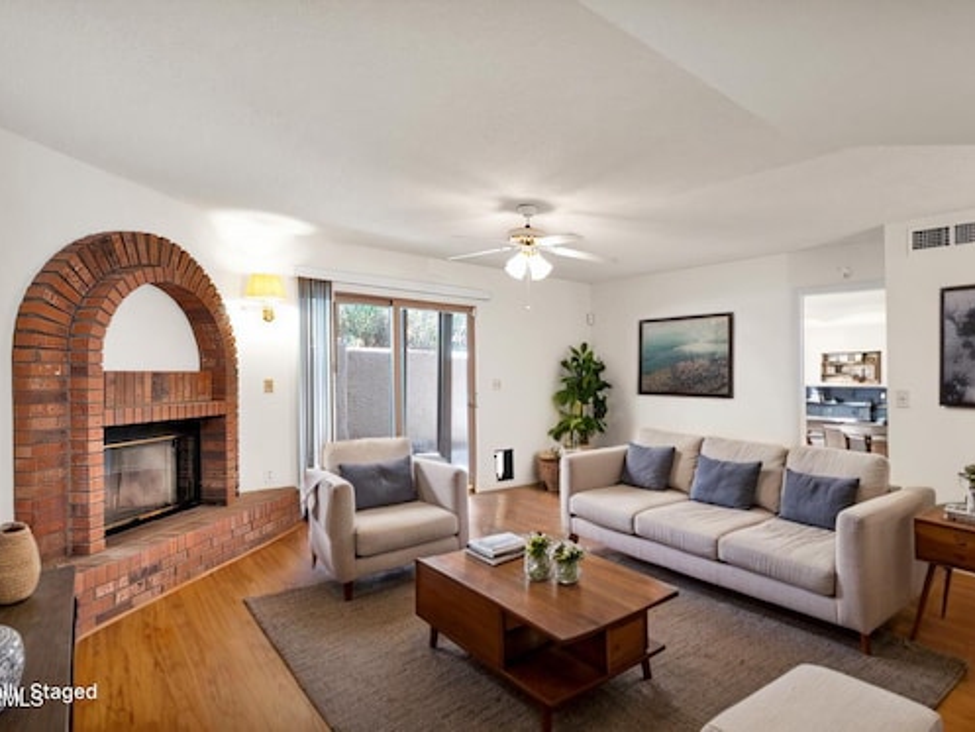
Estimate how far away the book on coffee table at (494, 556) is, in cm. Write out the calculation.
Opposite edges: (464, 552), (525, 552)
Physical size ~ 31.2 cm
Size in the image = 525 - 464 = 61 px
Focal length ~ 560 px
Depth = focal length * physical size / size in the image = 560 * 31.2 / 61 = 286.4 cm
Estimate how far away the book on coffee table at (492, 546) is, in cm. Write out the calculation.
Opposite edges: (471, 550), (525, 538)
Physical size ~ 29.1 cm
Size in the image = sqrt((525 - 471)**2 + (550 - 538)**2) = 55 px
Depth = focal length * physical size / size in the image = 560 * 29.1 / 55 = 296.3 cm
